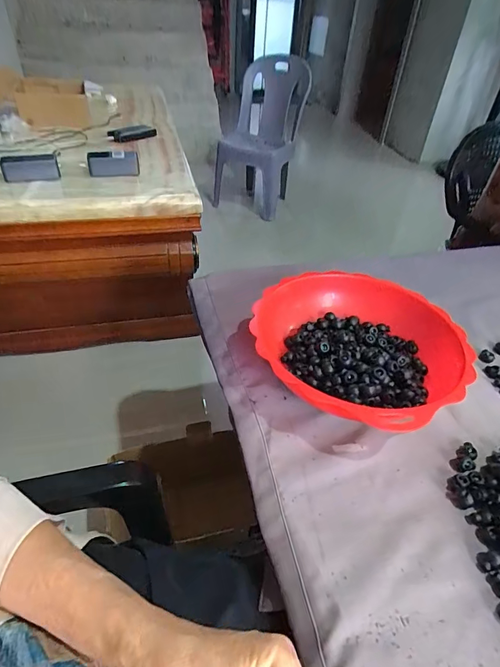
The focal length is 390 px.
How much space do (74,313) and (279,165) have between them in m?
1.403

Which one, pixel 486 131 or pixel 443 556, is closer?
pixel 443 556

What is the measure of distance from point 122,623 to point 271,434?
0.725 feet

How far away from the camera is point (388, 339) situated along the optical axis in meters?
0.511

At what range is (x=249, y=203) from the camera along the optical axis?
247.8 cm

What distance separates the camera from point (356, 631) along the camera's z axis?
0.291 metres

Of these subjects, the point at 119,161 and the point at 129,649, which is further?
the point at 119,161

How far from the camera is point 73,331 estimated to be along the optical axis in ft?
4.133

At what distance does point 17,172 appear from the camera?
1052 mm

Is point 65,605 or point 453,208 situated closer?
point 65,605

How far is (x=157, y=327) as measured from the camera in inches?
52.48

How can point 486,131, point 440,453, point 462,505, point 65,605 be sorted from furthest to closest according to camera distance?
1. point 486,131
2. point 440,453
3. point 462,505
4. point 65,605

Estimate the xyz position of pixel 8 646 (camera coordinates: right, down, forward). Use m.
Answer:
(-0.151, 0.195, 0.245)

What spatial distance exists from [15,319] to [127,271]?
377 millimetres

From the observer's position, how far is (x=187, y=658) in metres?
0.206

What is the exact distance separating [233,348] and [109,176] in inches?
33.96

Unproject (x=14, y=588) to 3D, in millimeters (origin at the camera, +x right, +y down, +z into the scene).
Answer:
(-153, 165, 256)

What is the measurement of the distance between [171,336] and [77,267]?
390 millimetres

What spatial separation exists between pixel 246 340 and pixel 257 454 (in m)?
0.172

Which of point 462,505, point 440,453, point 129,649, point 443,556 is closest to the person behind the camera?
point 129,649

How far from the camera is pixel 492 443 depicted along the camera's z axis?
1.444ft

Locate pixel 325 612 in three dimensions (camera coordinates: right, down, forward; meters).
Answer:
(0.057, 0.212, 0.299)

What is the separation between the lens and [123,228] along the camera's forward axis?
3.450ft
